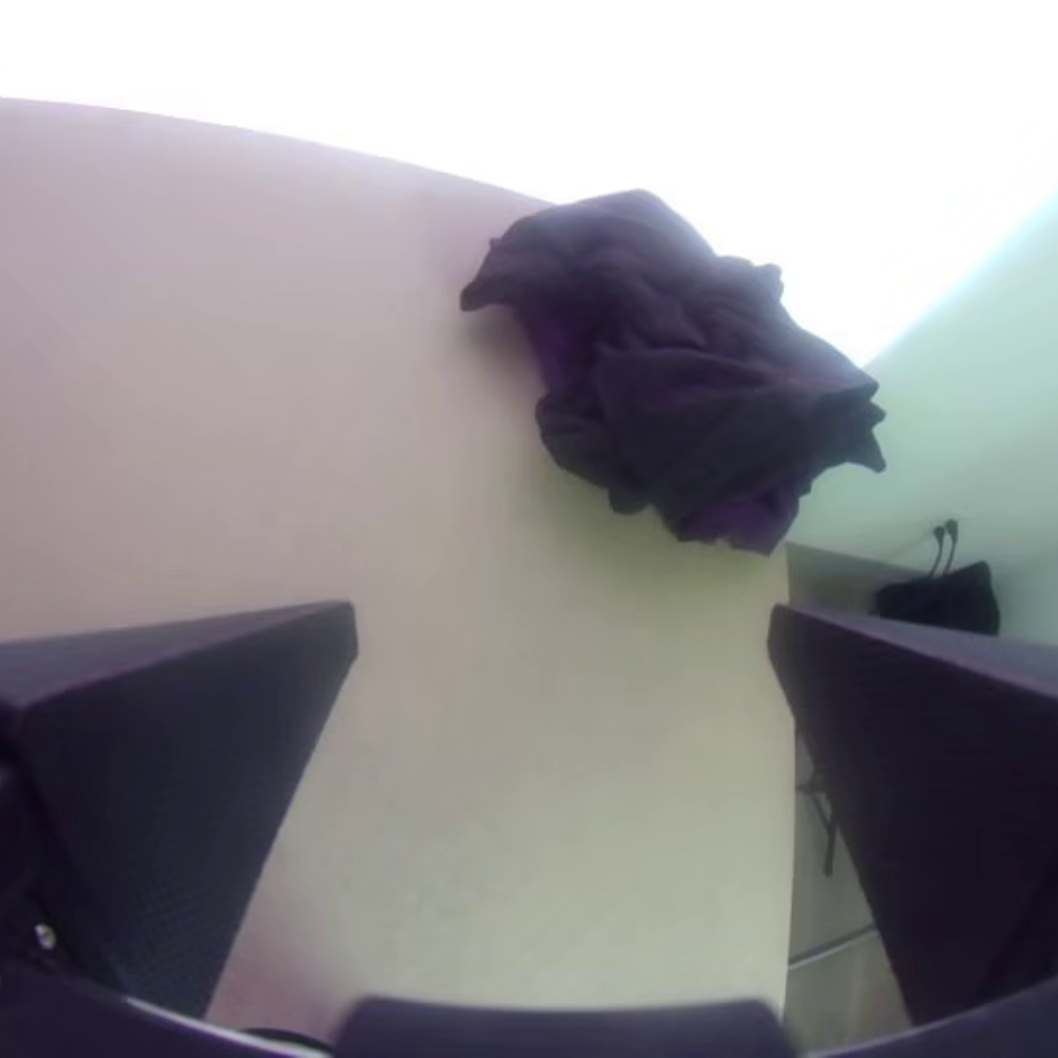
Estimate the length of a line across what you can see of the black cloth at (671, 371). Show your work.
Physical size: about 27.4 cm
Endpoints: (536, 214), (794, 514)
Size in the image = sqrt((794 - 536)^2 + (514 - 214)^2) = 396 px
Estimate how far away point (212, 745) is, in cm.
6.4
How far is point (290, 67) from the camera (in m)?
0.556
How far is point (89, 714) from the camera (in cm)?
4.6
